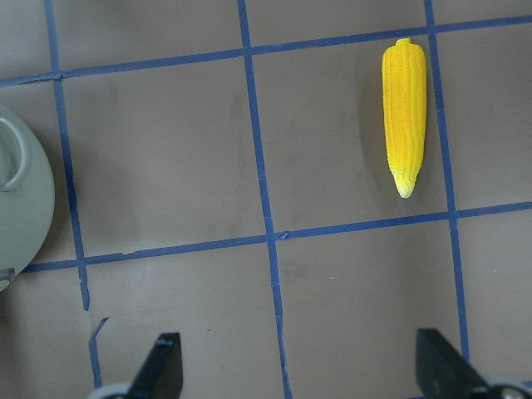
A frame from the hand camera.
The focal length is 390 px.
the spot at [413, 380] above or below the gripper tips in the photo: below
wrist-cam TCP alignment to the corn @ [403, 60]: 14.2 cm to the right, 18.9 cm up
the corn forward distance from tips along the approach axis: 30.7 cm
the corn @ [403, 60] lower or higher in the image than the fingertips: higher
